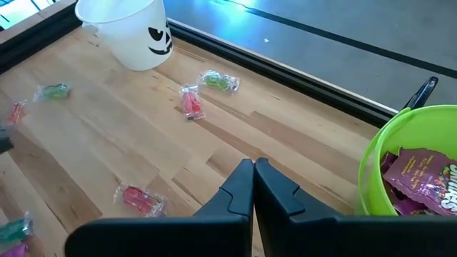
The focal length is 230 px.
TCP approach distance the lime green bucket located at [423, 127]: 105 mm
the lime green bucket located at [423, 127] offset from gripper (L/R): 166 mm right
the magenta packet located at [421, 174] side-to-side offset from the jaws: 161 mm right
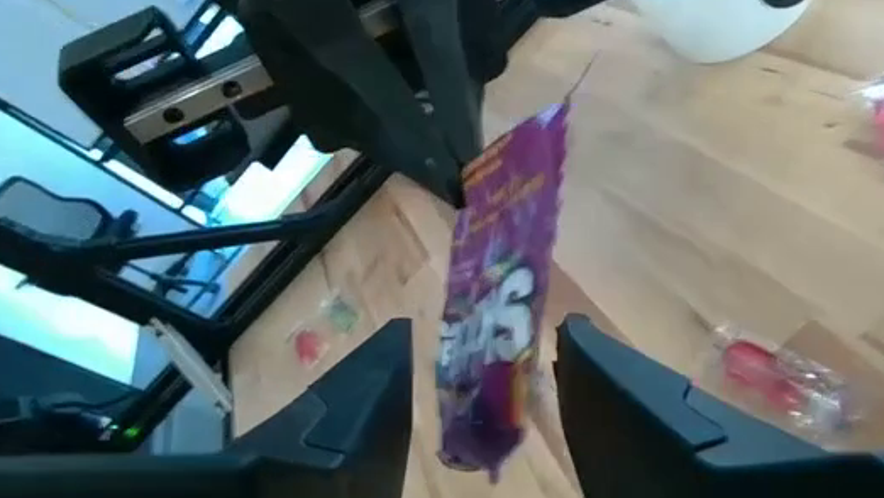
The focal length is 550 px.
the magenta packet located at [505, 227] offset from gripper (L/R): 2 mm right
